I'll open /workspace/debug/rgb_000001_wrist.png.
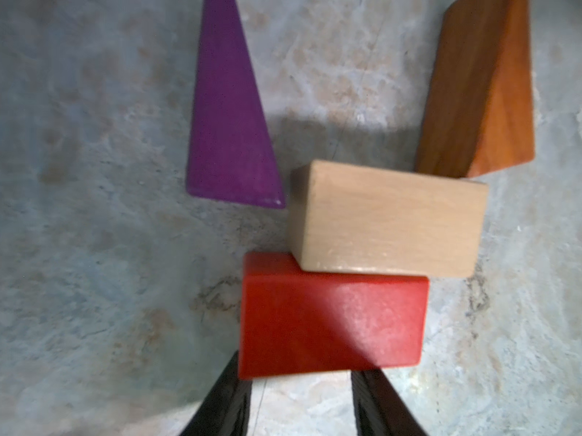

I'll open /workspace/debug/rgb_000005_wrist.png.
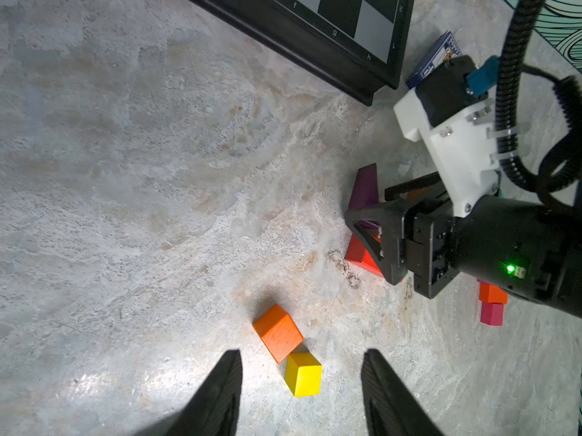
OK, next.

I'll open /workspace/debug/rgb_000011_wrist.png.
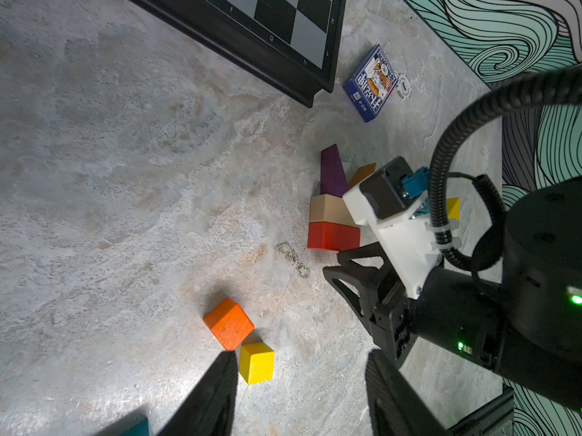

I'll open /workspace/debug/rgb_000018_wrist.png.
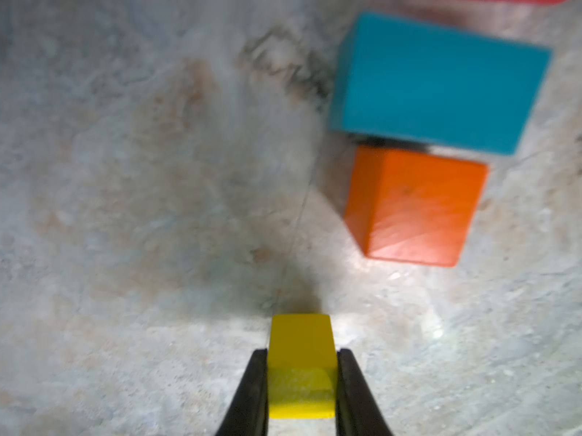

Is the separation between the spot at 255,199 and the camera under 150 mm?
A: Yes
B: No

A

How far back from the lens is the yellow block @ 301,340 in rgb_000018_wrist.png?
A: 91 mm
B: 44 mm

A

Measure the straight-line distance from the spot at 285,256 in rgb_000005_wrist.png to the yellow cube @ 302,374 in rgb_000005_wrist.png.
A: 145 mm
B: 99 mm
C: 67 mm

B

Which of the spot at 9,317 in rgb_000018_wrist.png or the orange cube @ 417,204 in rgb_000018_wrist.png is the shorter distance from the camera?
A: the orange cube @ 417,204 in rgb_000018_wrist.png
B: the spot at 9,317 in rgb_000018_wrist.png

A

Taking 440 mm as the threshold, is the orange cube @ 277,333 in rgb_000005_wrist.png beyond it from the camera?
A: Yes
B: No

B

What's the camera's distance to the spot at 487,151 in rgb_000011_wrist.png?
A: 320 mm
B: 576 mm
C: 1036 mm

B

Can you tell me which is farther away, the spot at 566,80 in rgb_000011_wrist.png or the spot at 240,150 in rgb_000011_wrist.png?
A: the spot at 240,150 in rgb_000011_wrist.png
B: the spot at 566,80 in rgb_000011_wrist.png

A

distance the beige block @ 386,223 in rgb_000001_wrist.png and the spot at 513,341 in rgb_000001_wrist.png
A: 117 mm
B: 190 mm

A

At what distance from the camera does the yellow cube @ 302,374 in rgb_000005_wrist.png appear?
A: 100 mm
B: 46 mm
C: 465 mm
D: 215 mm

D

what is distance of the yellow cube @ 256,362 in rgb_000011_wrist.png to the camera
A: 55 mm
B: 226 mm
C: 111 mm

B

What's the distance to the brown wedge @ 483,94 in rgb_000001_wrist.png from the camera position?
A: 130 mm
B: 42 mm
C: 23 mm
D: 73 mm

D

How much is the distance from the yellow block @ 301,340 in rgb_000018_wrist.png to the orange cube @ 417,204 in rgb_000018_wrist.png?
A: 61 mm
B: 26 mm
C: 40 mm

A

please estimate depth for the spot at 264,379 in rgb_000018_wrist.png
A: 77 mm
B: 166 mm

A

